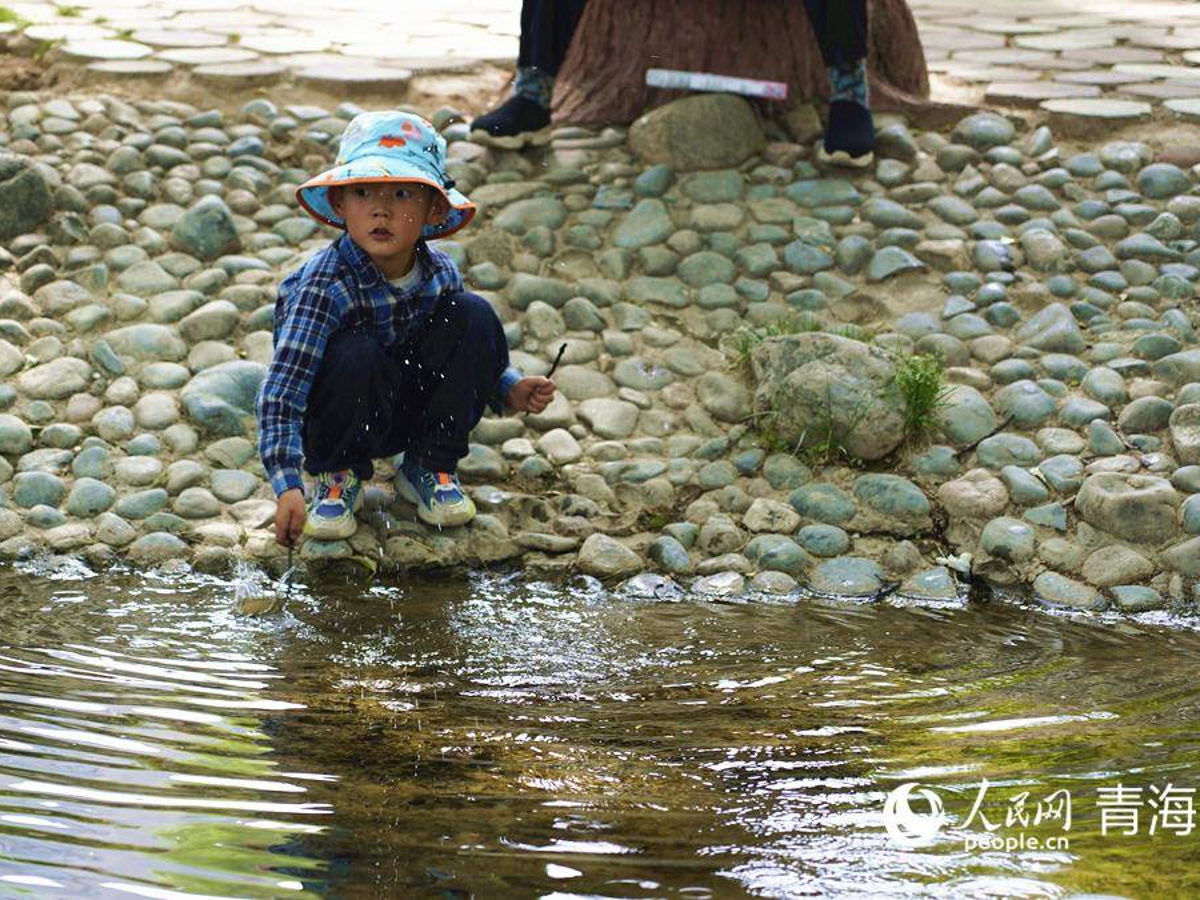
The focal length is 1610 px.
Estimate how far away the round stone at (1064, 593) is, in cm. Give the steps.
Edges: (1033, 580), (1102, 607)
True size ≈ 18.0 cm
Apparent size = √((1102 − 1033)² + (607 − 580)²) = 74 px
Distance from the camera = focal length × true size / apparent size = 1610 × 18.0 / 74 = 391.6 cm
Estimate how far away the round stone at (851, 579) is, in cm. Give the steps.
Edges: (808, 575), (883, 578)
True size ≈ 18.6 cm
Apparent size = √((883 − 808)² + (578 − 575)²) = 75 px
Distance from the camera = focal length × true size / apparent size = 1610 × 18.6 / 75 = 399.3 cm
